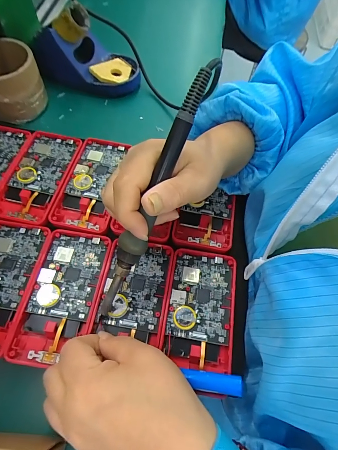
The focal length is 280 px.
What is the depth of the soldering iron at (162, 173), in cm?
21.3
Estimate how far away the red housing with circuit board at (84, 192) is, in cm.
31.6
